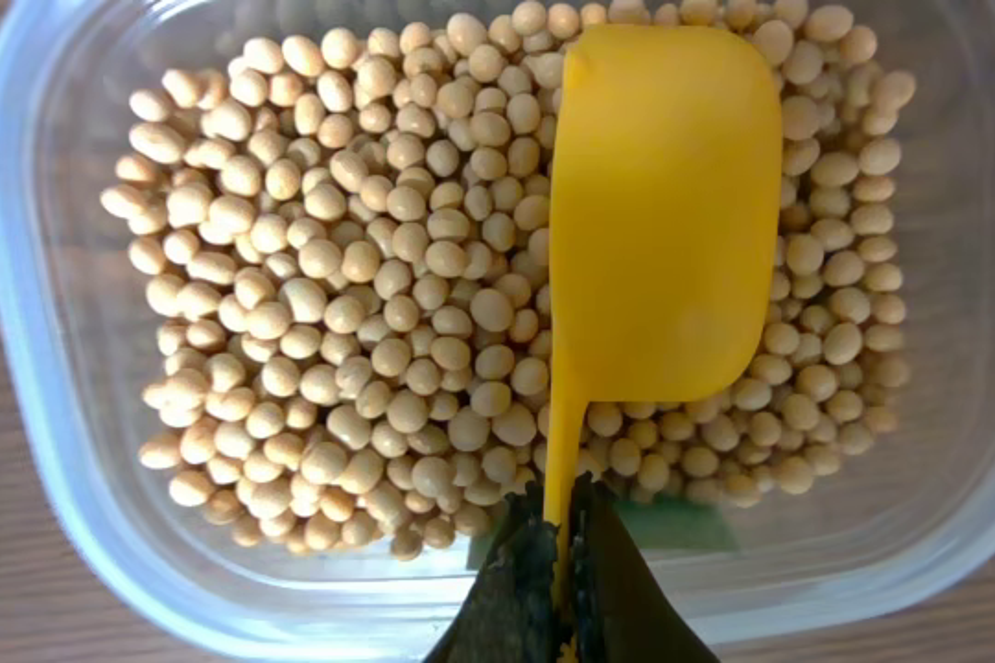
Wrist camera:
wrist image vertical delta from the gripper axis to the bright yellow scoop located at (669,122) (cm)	up: 6
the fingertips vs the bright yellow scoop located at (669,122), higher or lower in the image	lower
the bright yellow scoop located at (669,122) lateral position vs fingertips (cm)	right: 2
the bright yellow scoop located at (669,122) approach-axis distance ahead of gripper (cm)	2
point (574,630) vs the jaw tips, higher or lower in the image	lower
